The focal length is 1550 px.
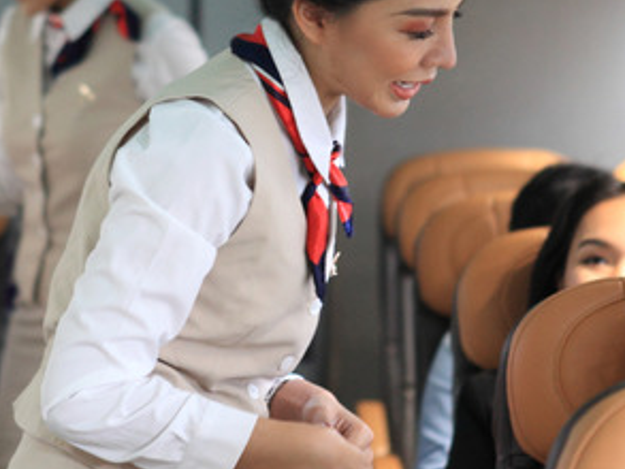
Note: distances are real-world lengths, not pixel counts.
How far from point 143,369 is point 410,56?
50cm

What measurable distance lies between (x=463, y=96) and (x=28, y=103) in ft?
13.2

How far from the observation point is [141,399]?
166cm

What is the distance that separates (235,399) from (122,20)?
195 centimetres

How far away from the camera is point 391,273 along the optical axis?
5.72 m

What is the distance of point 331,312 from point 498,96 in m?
1.33

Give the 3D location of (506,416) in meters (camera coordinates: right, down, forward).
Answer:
(0.29, 0.27, 2.40)

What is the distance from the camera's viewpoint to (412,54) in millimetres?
1857

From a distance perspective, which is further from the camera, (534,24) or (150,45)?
(534,24)

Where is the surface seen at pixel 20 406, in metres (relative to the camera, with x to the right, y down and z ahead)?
(-0.38, 0.22, 2.00)

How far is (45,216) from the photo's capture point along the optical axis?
12.6ft

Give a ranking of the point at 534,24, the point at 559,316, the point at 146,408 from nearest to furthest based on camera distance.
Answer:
the point at 146,408
the point at 559,316
the point at 534,24

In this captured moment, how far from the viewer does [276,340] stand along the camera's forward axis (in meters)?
1.92

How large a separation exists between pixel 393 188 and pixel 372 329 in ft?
4.88

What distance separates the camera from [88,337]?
5.42 ft

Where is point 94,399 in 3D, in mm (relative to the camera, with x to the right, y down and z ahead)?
(-231, 175, 1643)

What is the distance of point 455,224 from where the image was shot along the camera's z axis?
4121mm

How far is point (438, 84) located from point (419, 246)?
3.60 metres

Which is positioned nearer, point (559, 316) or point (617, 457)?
point (617, 457)

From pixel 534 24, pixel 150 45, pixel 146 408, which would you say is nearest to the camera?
pixel 146 408

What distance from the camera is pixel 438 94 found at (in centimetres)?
758

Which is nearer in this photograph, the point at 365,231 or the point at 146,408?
the point at 146,408

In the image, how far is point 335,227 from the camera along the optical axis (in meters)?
1.99
